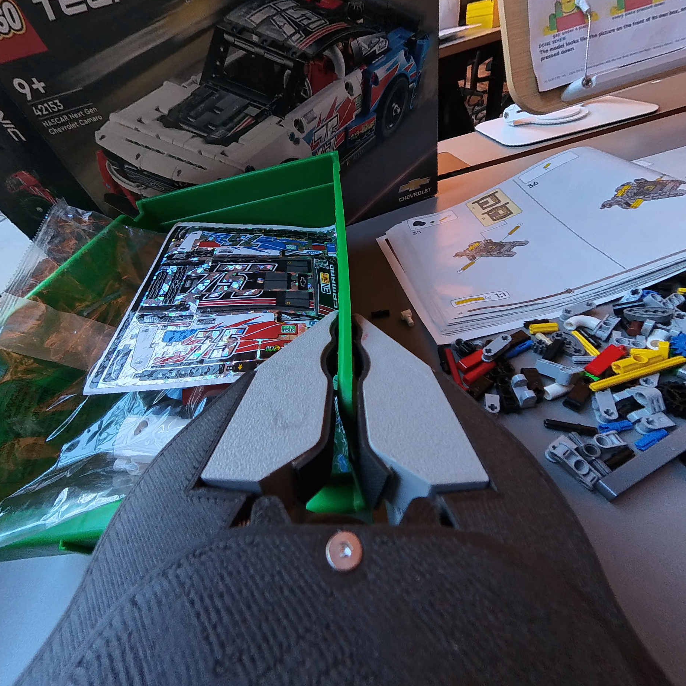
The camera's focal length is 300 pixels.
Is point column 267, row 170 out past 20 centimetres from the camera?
Yes.

